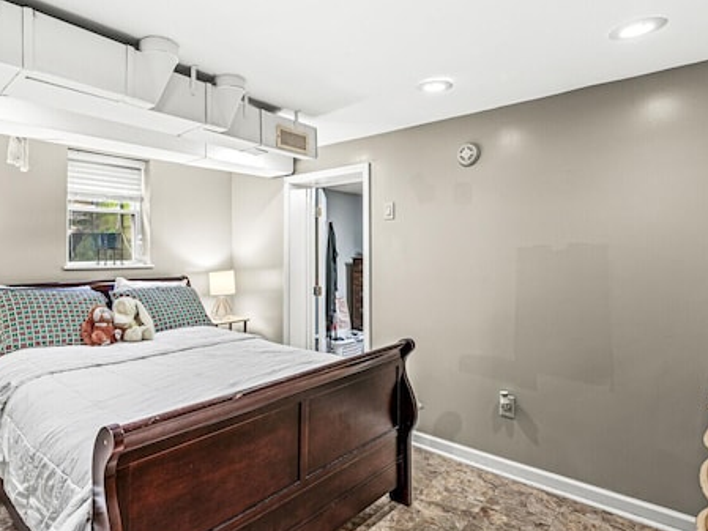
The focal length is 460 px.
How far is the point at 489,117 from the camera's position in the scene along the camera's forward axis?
10.6 ft

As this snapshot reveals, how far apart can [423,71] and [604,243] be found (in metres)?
1.44

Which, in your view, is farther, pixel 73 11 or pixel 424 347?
pixel 424 347

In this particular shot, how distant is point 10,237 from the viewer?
305 cm

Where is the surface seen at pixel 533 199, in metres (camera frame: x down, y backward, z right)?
(-0.42, -3.07, 1.12)

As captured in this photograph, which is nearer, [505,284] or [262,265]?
[505,284]

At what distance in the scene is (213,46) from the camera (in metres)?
2.09

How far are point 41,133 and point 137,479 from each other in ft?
7.63

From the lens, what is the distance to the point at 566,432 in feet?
9.78

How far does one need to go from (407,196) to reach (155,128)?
76.2 inches

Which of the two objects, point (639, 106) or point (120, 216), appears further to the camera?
point (120, 216)

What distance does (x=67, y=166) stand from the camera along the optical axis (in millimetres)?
3380

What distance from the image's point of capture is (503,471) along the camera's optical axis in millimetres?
3202

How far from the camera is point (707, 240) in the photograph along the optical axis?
2.58m

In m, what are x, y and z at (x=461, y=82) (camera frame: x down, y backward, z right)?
(-1.06, -2.72, 0.60)

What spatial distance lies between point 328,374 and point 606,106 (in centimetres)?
221

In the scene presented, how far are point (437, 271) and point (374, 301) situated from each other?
0.61 m

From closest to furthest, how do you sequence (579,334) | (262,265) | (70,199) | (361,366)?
(361,366), (579,334), (70,199), (262,265)

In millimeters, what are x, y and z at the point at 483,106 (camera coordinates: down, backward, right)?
(-1063, -3153, 838)

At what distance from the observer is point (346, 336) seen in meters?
5.12

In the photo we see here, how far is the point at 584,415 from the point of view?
115 inches

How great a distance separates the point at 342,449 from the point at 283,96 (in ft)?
6.81

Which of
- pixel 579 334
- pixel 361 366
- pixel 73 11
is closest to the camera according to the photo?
pixel 73 11
